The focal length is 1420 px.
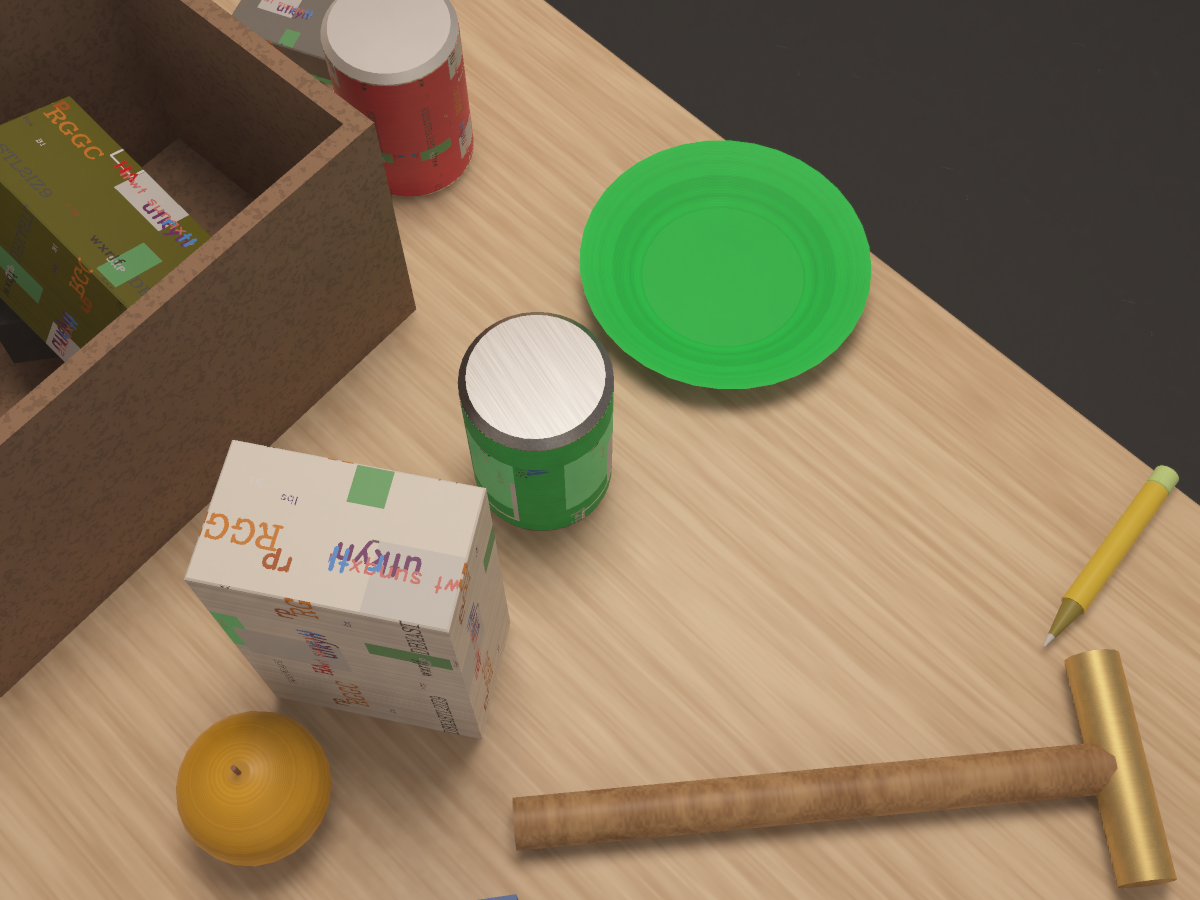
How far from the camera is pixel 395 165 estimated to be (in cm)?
80.9

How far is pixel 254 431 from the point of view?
75.0 cm

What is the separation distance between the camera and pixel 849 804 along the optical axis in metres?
0.671

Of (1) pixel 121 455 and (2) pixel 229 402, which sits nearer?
(1) pixel 121 455

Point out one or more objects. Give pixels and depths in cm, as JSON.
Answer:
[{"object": "box", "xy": [80, 226], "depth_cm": 66.6}]

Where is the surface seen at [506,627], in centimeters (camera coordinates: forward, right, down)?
(71.9, -4.7, 9.0)

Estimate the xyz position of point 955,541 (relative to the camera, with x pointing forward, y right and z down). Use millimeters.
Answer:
(752, 188, 48)

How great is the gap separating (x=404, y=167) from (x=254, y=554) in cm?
32.5

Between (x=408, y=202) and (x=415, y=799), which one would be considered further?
(x=408, y=202)

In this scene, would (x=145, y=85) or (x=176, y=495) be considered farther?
(x=145, y=85)

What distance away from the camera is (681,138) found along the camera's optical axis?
86.1 centimetres

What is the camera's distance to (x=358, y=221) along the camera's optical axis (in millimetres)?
700

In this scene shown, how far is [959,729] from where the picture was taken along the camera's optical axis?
71.0 cm

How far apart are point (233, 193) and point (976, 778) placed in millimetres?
528

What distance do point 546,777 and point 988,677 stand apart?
229mm

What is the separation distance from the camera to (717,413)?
783mm

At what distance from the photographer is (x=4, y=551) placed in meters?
0.637

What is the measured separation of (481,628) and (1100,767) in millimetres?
304
